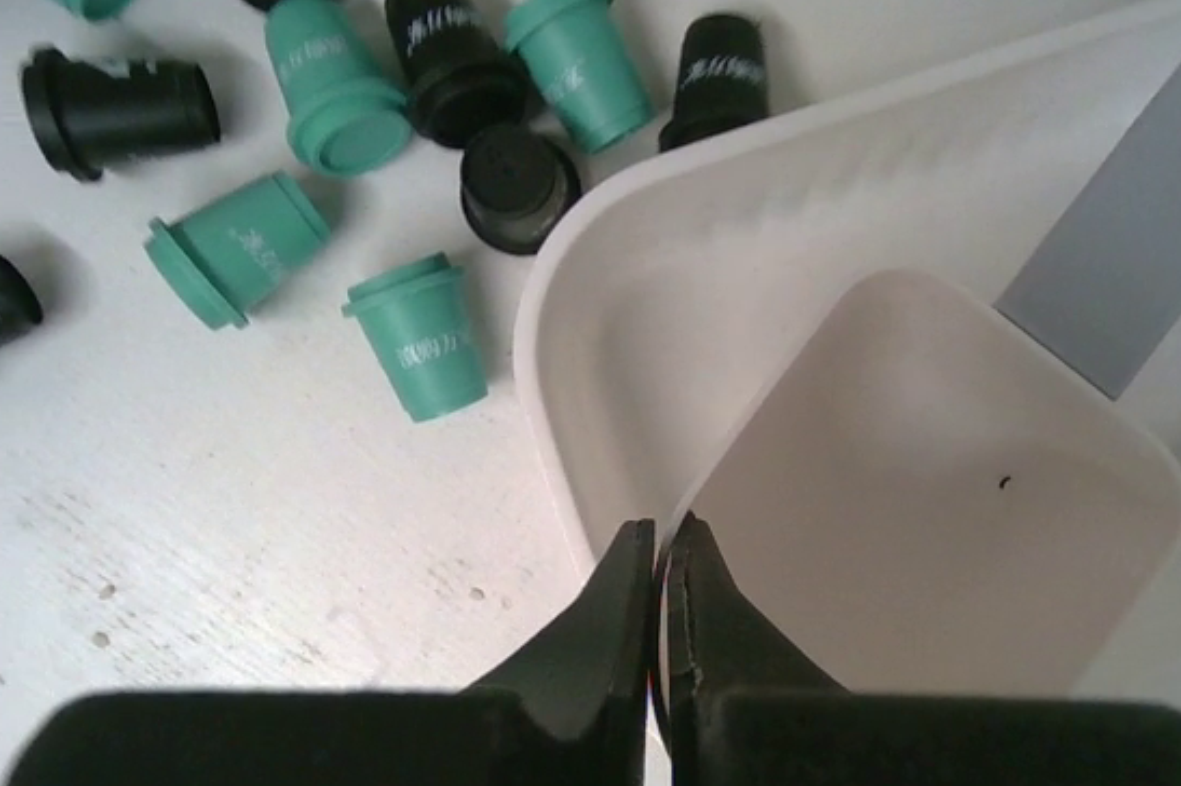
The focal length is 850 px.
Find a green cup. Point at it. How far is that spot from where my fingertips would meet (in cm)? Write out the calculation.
Where the fingertips would meet: pixel (632, 546), depth ≈ 14.9 cm
Green cup: pixel (411, 309), depth ≈ 22.9 cm
Forward = object depth − fingertip depth = 22.9 − 14.9 = 8.0 cm
Right of the fingertips ≈ -6.3 cm
Down from the fingertips ≈ -5.4 cm
Straight-line distance = √(forward² + right² + down²) = √(8.0² + (-6.3)² + (-5.4)²) = 11.5 cm
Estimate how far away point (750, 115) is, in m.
0.234
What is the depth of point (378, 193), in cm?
25.7
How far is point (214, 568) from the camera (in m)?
0.255
